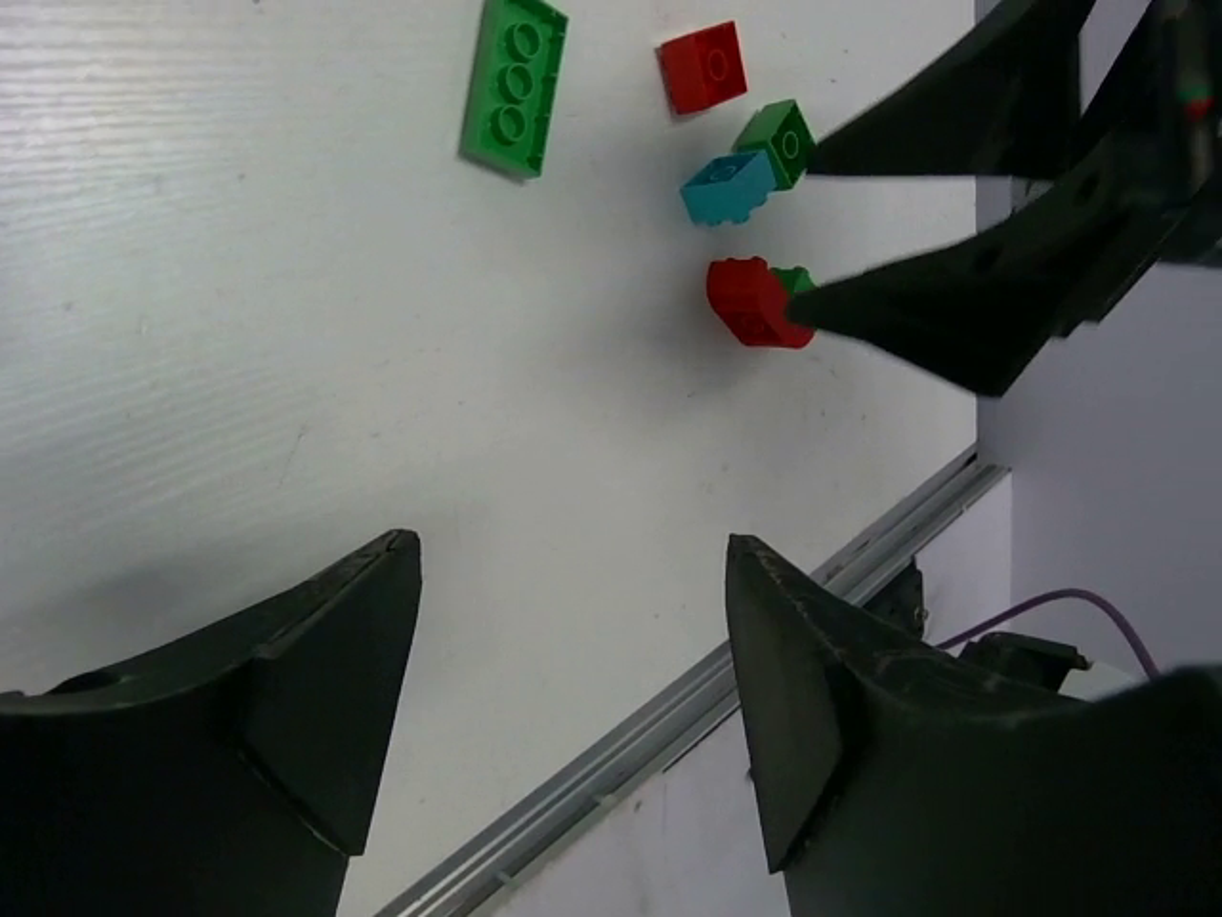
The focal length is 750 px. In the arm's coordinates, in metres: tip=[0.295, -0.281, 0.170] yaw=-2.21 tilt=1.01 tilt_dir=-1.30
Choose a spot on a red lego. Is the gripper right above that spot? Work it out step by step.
Red lego: at (701, 62)
Where the gripper would land: (276, 464)
Offset right in the image ~ 0.186 m
Offset up in the image ~ 0.168 m
Image right, in the arm's axes = (cos(yaw), sin(yaw)) = (cos(-2.21), sin(-2.21)) = (-0.597, -0.803)
Image up, in the arm's axes = (-sin(yaw), cos(yaw)) = (0.803, -0.597)
Move = offset right * image right + offset up * image up = 0.186 * (-0.597, -0.803) + 0.168 * (0.803, -0.597) = (0.024, -0.250) m
Goal = tip + move = (0.295, -0.281) + (0.024, -0.250) = (0.319, -0.531) m
Distance to move = sqrt(0.024**2 + (-0.250)**2) = 0.251 m
Lined up (within 0.02 m)? 0.251 >= 0.02, so no
